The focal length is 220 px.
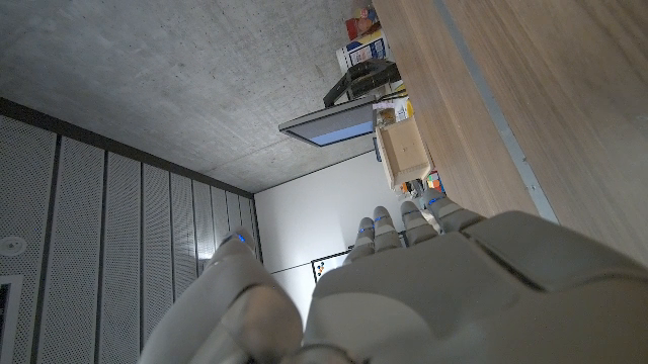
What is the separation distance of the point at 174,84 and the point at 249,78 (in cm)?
37.0

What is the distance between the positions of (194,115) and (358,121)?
1.02 meters

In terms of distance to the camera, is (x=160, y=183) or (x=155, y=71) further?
(x=160, y=183)

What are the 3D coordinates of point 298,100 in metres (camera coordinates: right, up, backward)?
(-0.175, 0.554, -1.457)

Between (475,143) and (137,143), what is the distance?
1873 mm

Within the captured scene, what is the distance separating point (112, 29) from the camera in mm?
864

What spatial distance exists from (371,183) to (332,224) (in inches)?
22.76

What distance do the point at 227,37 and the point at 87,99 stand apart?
2.552 ft

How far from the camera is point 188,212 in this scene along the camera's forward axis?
1.79m

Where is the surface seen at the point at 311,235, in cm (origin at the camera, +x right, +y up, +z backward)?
(-14.9, -41.8, -243.8)

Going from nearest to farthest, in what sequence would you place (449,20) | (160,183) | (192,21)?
(449,20) < (192,21) < (160,183)

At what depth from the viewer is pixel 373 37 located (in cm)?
93.0

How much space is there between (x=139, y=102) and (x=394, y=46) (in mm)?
1334

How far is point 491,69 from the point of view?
0.707ft

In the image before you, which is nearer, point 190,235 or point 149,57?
point 149,57

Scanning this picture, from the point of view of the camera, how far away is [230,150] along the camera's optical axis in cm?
179.5

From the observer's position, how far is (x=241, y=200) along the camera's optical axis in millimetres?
2511

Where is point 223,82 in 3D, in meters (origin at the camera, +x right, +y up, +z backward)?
(-0.545, 0.546, -1.202)

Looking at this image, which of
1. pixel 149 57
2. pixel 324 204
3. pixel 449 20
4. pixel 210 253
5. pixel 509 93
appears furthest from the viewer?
pixel 324 204

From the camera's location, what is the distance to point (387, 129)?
61.5 centimetres

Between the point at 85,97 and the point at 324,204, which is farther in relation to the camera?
the point at 324,204

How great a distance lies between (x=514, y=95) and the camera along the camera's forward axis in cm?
19.6

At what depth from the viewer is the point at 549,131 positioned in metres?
0.17
